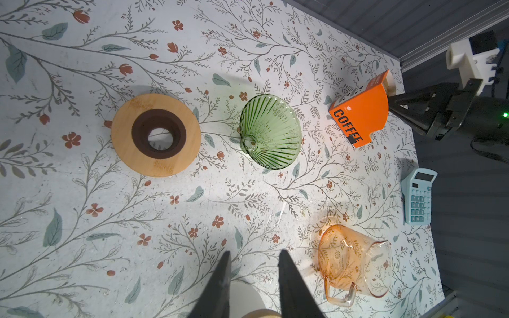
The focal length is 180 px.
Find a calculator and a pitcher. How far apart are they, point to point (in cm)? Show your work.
Calculator: pixel (416, 184), depth ≈ 49.3 cm
Pitcher: pixel (354, 257), depth ≈ 30.2 cm
Offset in the image plane ≈ 29.1 cm
Depth offset = 49.3 − 30.2 = 19.1 cm
Distance = √(offset in the image plane² + depth offset²) = √(29.1² + 19.1²) = 34.8 cm
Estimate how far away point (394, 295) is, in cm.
41.6
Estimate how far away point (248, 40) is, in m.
0.342
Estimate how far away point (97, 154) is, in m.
0.213
